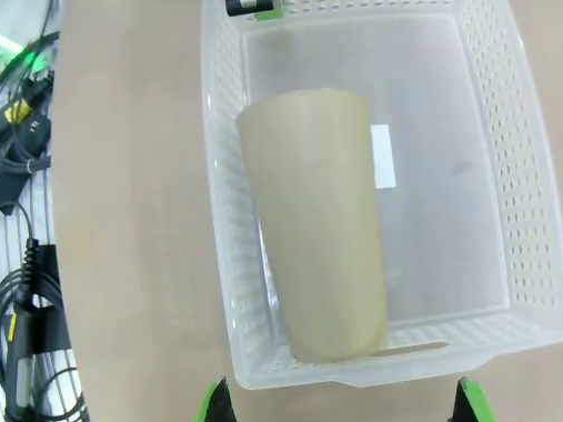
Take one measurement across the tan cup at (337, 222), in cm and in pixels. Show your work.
True span ≈ 7.2 cm
Edge pixels: (262, 235), (378, 215)
Span in pixels = √((378 − 262)² + (235 − 215)²) = 118 px
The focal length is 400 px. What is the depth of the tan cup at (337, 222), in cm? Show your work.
Distance = focal length × true span ÷ span in pixels = 400 × 7.2 ÷ 118 = 24.4 cm
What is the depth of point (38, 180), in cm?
43.2
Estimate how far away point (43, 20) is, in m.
0.408
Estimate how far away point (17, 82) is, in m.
0.403
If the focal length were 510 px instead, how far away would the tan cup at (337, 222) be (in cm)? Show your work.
Distance = focal length × true span ÷ span in pixels = 510 × 7.2 ÷ 118 = 31.1 cm
